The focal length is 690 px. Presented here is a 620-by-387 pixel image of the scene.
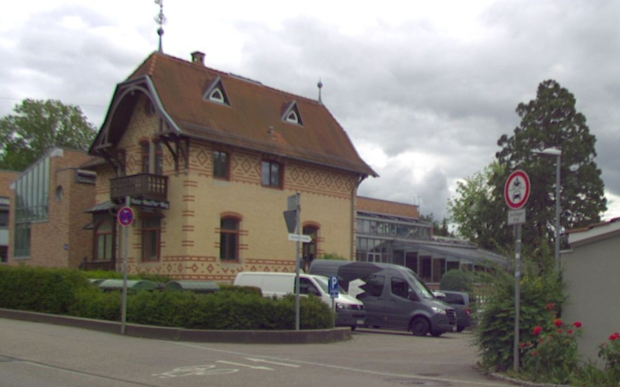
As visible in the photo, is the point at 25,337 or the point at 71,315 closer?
the point at 25,337

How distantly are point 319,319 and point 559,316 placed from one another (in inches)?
278

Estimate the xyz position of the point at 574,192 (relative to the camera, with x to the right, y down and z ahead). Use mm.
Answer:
(24489, -202, 61416)

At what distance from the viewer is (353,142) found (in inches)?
1561

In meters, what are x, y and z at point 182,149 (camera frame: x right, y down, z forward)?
(-5.27, -1.75, 30.65)

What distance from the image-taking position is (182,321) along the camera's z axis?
14.8 meters

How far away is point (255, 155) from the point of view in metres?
33.2

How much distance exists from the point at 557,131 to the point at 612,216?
5910cm

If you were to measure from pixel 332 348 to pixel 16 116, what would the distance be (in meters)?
78.5

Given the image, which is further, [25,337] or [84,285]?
[84,285]

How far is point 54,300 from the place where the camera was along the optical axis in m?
19.2

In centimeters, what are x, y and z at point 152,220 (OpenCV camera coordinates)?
(-692, 120, 3221)

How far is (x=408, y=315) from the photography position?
24.2 m

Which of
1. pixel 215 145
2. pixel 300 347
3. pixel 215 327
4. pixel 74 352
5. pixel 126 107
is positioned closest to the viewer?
pixel 74 352

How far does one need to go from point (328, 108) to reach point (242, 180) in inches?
384

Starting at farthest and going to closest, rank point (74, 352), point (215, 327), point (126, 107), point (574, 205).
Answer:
point (574, 205) → point (126, 107) → point (215, 327) → point (74, 352)

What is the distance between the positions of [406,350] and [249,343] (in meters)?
2.93

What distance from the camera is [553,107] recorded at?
6530cm

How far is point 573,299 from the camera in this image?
10.2 metres

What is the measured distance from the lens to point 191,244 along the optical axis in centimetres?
3038

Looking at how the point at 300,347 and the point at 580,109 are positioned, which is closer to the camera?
the point at 300,347

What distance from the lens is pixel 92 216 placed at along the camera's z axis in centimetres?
3549

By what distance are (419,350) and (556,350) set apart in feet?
12.9
